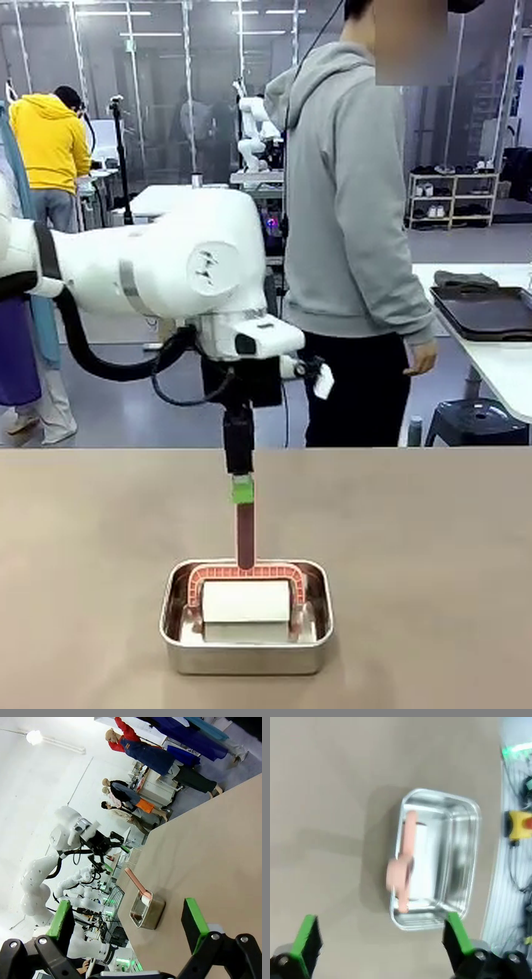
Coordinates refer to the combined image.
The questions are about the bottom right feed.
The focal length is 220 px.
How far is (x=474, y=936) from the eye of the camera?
418 mm

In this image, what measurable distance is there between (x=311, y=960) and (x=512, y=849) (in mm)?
685

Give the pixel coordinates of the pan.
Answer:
(453, 854)

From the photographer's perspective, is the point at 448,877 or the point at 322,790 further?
the point at 448,877

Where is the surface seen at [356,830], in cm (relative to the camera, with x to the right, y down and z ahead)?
(-6.1, -2.4, 30.6)

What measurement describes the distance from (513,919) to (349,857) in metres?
0.655

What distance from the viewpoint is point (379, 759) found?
12.19 inches

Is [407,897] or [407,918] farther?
[407,918]

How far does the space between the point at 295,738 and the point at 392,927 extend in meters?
0.317

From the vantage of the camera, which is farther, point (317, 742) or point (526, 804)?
point (526, 804)

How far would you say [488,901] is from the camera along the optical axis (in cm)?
42.6

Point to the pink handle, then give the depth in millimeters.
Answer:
(404, 867), 255 millimeters

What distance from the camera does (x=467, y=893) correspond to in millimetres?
328

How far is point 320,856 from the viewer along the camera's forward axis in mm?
289

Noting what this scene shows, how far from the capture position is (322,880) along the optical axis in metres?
0.291

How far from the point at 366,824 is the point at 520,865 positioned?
23.26 inches

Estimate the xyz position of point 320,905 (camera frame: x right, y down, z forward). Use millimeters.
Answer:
(-112, 80, 292)

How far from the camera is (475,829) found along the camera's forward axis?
32.2cm

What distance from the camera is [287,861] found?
0.270m
